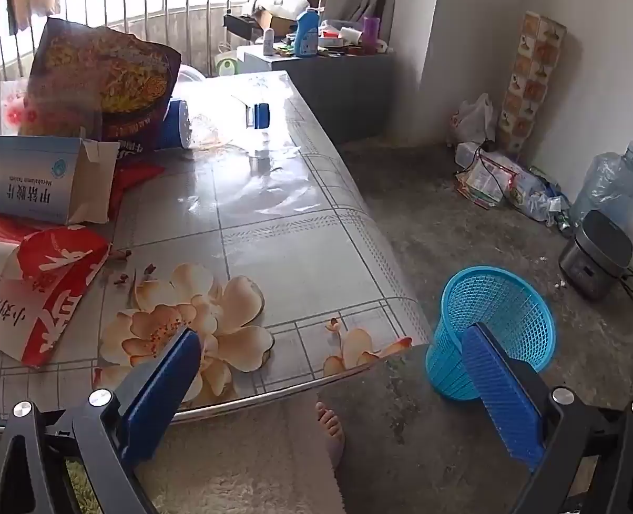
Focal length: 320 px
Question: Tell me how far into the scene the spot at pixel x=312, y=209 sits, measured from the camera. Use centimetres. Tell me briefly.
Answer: I'd estimate 28.4 centimetres.

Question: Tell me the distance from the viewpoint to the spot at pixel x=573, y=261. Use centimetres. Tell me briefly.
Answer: The spot at pixel x=573, y=261 sits about 82.6 centimetres away.

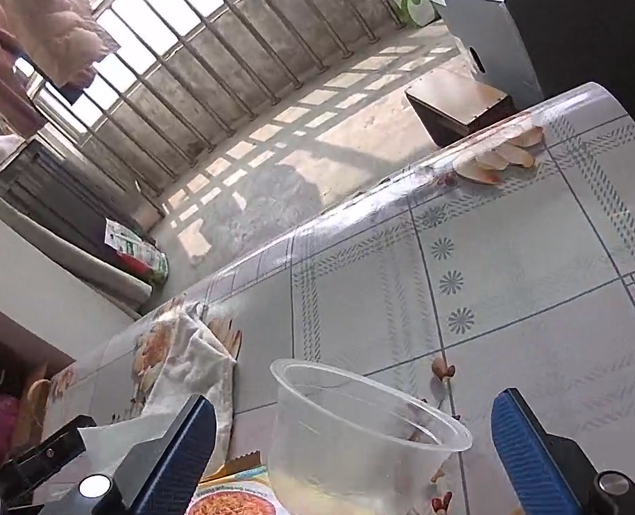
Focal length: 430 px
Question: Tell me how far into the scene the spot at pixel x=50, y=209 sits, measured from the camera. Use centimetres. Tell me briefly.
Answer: I'd estimate 140.2 centimetres.

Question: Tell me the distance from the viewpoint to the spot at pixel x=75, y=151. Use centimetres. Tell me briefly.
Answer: The spot at pixel x=75, y=151 sits about 208.7 centimetres away.

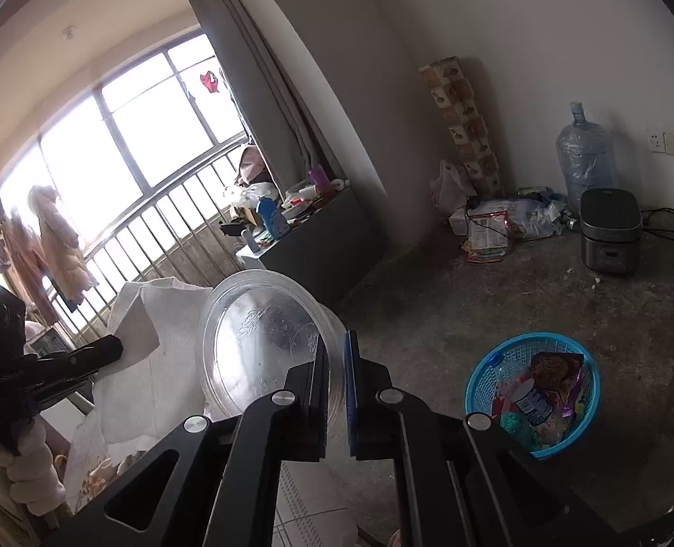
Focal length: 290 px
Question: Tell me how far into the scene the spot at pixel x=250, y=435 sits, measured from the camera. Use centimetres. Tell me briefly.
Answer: I'd estimate 6.5 centimetres.

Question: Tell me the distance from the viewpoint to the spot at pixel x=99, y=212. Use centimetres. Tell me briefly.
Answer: The spot at pixel x=99, y=212 sits about 185.9 centimetres away.

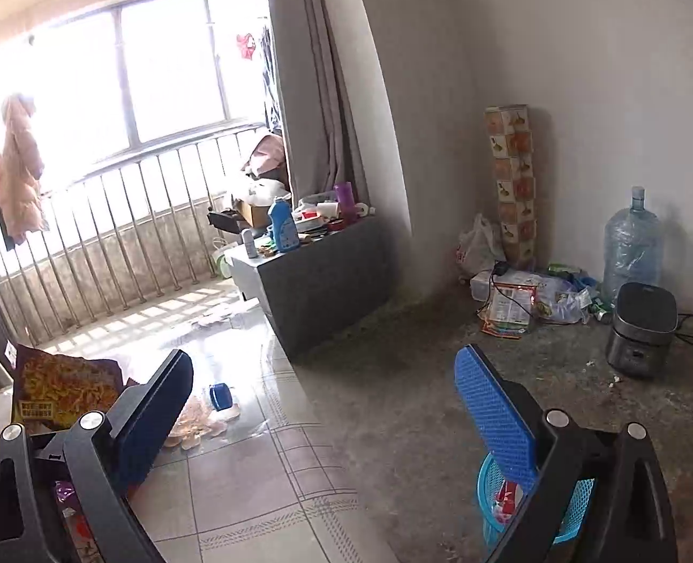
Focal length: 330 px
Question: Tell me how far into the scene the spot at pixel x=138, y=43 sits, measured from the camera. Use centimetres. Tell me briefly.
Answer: I'd estimate 169.2 centimetres.

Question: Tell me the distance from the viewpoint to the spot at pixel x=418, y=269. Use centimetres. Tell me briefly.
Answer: The spot at pixel x=418, y=269 sits about 143.6 centimetres away.

